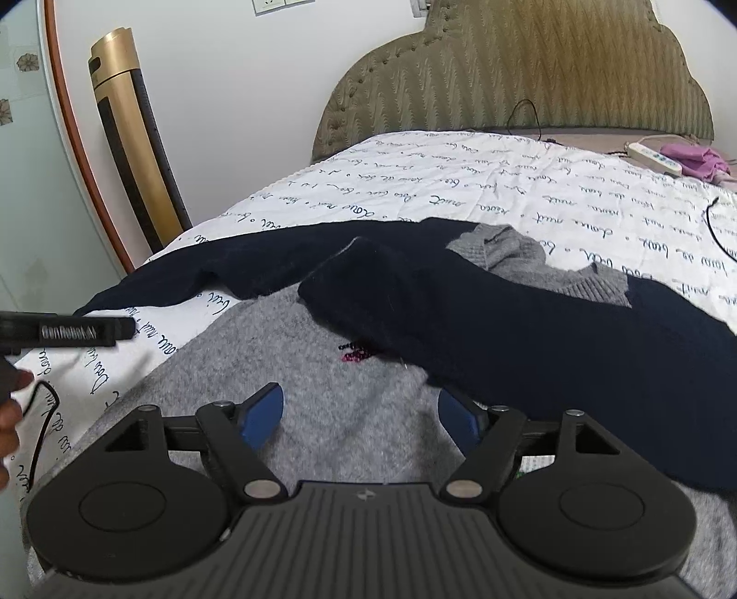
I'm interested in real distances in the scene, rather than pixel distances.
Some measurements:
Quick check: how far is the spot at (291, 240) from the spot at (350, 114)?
Approx. 66.8 centimeters.
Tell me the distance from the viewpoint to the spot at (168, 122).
Approx. 78.9 centimeters.
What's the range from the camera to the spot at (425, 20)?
Approx. 75.7 centimeters.
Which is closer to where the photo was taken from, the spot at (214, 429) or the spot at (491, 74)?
The spot at (214, 429).
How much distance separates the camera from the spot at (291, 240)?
Approx. 36.3 centimeters.
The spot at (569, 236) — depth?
Approx. 30.2 centimeters.
